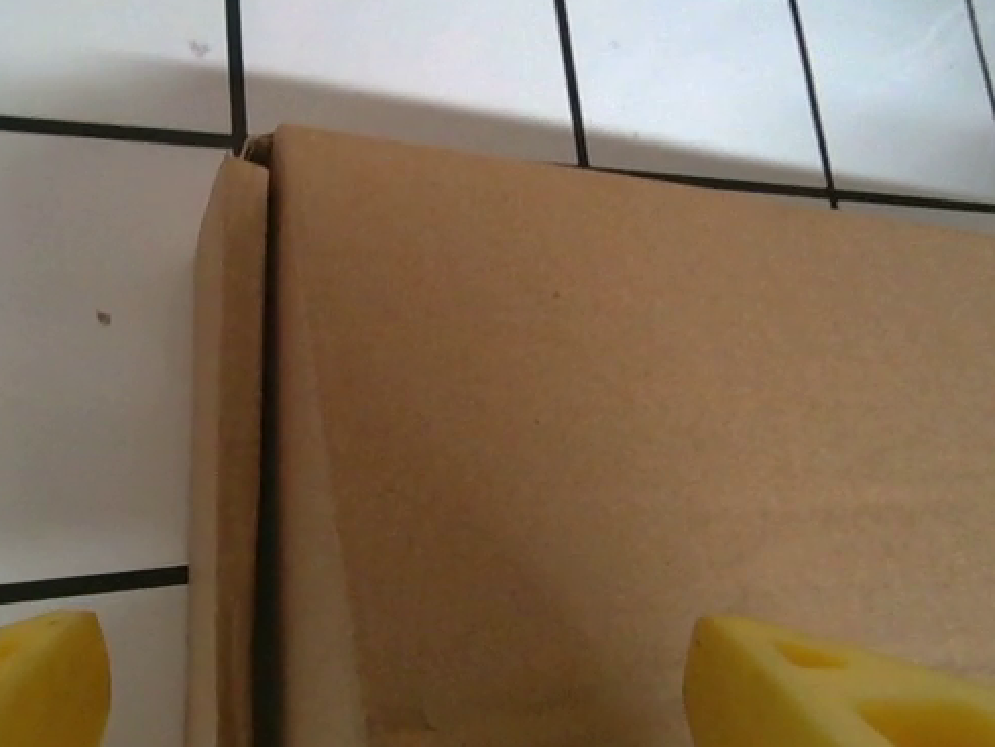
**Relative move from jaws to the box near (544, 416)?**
24 mm right; 6 mm up; 45 mm forward

